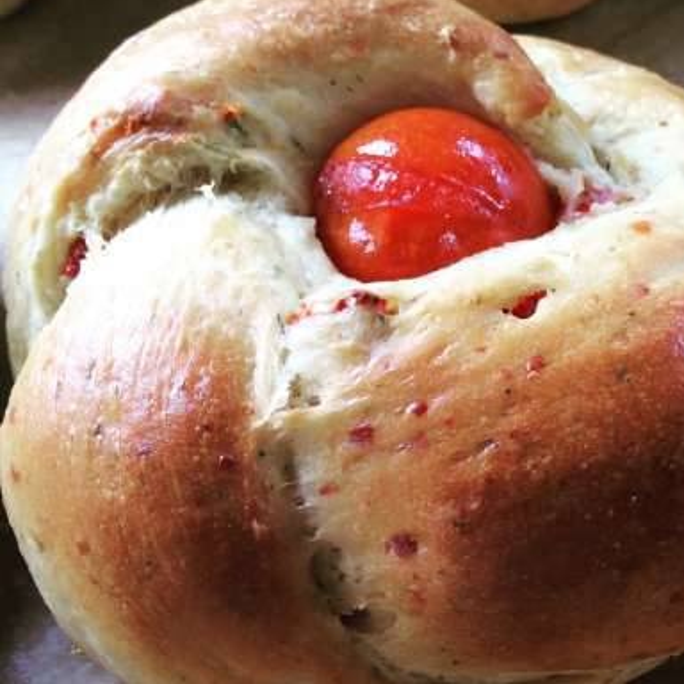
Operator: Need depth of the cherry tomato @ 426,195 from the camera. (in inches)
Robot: It's roughly 9 inches from the lens.
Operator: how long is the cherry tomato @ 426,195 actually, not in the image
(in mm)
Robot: Around 26 millimeters, longest side.
